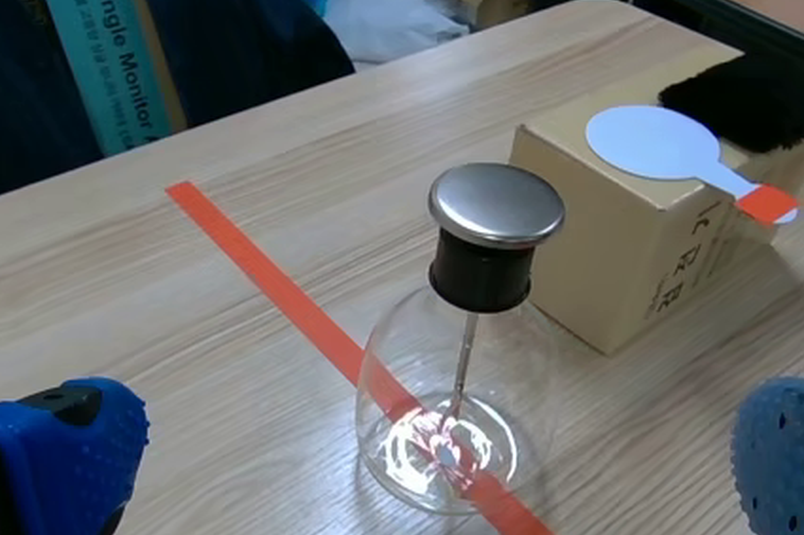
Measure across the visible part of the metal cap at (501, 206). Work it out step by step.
True size ≈ 4.7 cm
Endpoints: (429, 194), (562, 216)
Size in pixels = √((562 − 429)² + (216 − 194)²) = 135 px
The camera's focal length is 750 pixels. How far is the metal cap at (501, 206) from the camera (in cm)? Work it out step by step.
Distance = focal length × true size / size in pixels = 750 × 4.7 / 135 = 26.1 cm
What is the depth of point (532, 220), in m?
0.259
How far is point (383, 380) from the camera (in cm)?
32.4
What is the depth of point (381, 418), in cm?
33.3
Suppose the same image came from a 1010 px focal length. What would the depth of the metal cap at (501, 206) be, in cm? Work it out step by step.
Distance = focal length × true size / size in pixels = 1010 × 4.7 / 135 = 35.2 cm
